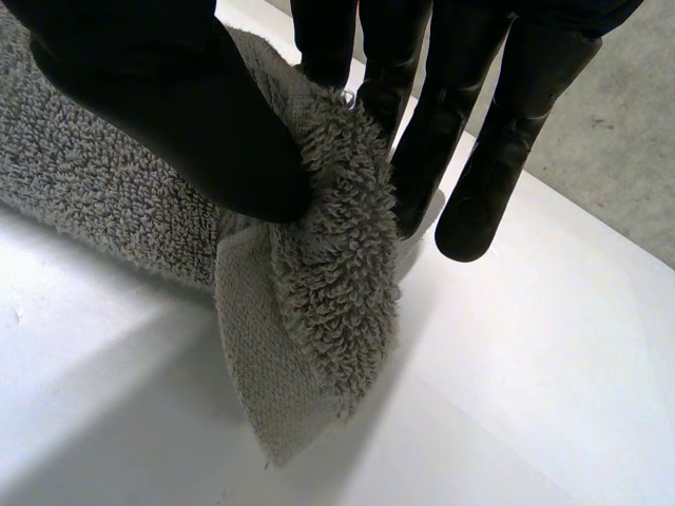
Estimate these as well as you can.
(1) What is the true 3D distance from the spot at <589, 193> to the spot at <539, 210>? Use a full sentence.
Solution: The actual distance between the spot at <589, 193> and the spot at <539, 210> is close to 159 mm.
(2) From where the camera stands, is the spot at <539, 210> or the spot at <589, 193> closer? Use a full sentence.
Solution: Comparing the spot at <539, 210> with the spot at <589, 193>, the nearer to the camera is the spot at <539, 210>.
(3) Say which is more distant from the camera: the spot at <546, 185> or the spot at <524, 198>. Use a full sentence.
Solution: Of the spot at <546, 185> and the spot at <524, 198>, the one with the larger depth is the spot at <546, 185>.
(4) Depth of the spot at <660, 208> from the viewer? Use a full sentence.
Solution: Seen from the camera, the spot at <660, 208> lies at a depth of 579 mm.
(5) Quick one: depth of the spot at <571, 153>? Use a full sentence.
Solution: The camera is separated from the spot at <571, 153> by 604 mm.
